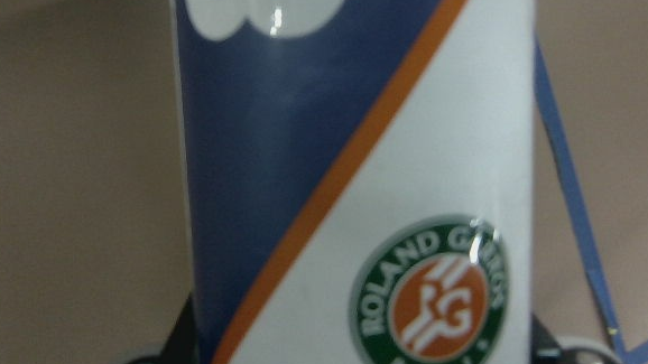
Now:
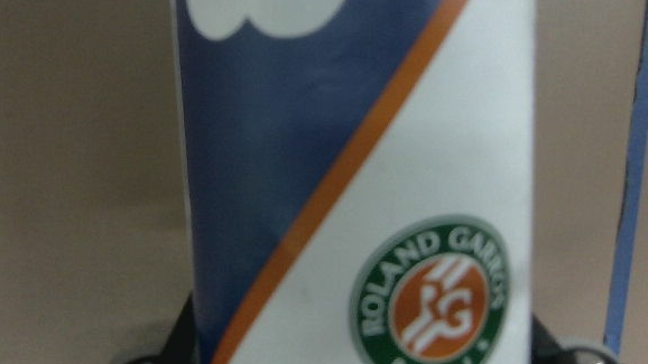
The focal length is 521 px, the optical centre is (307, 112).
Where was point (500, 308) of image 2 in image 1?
on the gripper
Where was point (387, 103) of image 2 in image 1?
moved
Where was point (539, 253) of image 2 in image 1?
hidden
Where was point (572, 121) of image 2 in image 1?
hidden
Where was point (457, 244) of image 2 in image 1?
moved
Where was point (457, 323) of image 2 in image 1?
moved
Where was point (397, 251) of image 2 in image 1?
moved
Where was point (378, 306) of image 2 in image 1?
moved
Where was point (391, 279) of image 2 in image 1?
moved
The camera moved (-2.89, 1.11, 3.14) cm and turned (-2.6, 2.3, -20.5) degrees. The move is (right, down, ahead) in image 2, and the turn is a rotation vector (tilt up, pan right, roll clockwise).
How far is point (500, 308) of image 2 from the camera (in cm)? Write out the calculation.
Match in image 1: it moves with the camera, so can't triangulate
Depth ≈ 9.4 cm
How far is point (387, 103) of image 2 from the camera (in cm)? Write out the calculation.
Match in image 1: it moved, so can't triangulate
Depth ≈ 7.8 cm
